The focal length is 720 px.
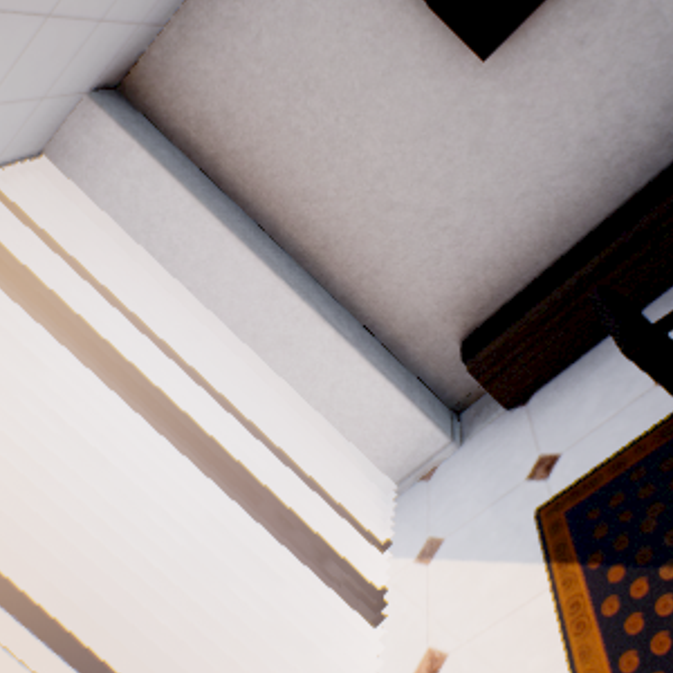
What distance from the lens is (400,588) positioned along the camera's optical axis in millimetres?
3787

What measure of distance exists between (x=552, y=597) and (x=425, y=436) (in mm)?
1657

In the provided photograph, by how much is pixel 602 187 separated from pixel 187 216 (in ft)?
7.87

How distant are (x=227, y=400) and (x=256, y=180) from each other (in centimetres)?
139

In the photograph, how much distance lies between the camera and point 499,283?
4443mm

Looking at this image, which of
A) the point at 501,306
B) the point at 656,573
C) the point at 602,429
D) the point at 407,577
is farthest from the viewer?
the point at 501,306

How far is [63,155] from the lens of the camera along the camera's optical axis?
13.3 feet

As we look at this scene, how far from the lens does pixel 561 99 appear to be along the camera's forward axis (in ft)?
13.1

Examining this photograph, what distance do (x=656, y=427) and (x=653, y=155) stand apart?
174cm

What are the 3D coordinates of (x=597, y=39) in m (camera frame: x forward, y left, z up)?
(3.86, -1.41, 1.63)

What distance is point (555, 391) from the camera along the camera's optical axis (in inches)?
159

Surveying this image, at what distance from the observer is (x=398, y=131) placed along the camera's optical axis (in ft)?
13.7

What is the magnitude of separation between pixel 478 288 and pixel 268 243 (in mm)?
1329

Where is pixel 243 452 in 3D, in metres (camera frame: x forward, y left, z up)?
(4.50, 0.59, -0.70)

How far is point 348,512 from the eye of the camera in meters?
4.72

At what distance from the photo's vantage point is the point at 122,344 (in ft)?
14.2

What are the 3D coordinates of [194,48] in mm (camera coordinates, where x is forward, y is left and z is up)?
(4113, 855, 1727)

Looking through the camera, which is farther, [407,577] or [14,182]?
[14,182]

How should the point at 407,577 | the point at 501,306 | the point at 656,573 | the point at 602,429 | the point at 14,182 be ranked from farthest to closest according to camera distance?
1. the point at 501,306
2. the point at 14,182
3. the point at 407,577
4. the point at 602,429
5. the point at 656,573

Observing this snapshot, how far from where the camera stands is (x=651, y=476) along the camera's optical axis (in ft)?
9.59

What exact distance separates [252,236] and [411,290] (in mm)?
1057

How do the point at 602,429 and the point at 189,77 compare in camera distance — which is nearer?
the point at 602,429

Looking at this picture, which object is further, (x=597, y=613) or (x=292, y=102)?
(x=292, y=102)
